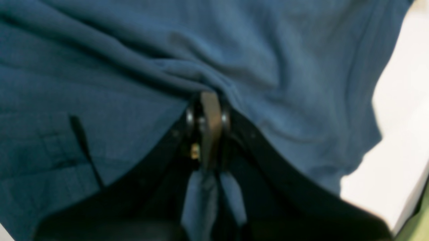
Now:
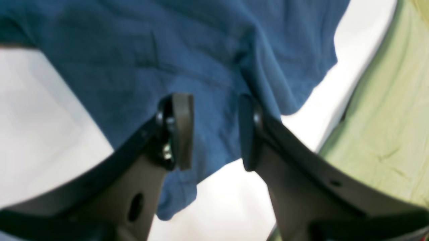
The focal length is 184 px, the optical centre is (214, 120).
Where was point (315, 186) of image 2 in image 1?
on the gripper
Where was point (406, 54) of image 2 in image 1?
out of view
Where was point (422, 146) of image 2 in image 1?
out of view
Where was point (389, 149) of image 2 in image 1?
out of view
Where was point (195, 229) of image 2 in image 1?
out of view
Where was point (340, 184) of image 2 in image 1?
on the gripper
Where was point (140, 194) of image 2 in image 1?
on the gripper
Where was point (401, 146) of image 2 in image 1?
out of view
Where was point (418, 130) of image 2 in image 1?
out of view
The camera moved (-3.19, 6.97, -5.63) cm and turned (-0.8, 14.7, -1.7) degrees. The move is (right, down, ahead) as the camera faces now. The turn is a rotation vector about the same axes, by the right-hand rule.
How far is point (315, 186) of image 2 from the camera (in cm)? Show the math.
Match in image 1: it moves with the camera, so can't triangulate
Depth by eye ≈ 5.6 cm
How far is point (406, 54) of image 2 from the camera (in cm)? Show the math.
Match in image 1: out of view, so can't triangulate
Depth by eye ≈ 25.5 cm
